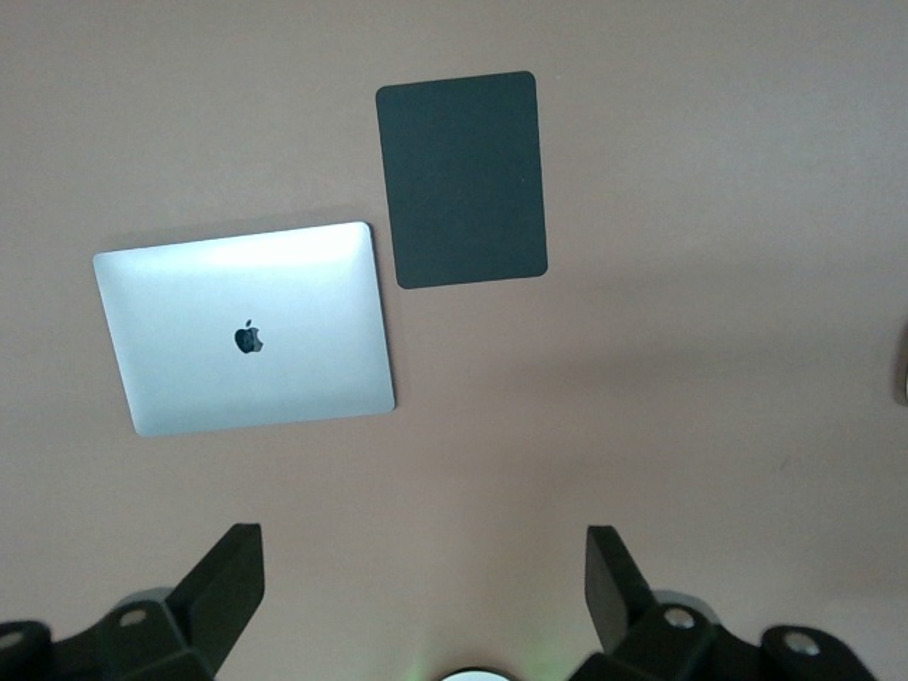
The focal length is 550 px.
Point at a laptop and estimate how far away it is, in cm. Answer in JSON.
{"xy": [257, 329], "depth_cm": 60.2}
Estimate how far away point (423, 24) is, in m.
0.54
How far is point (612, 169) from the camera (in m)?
0.57
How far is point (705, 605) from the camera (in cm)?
67.8
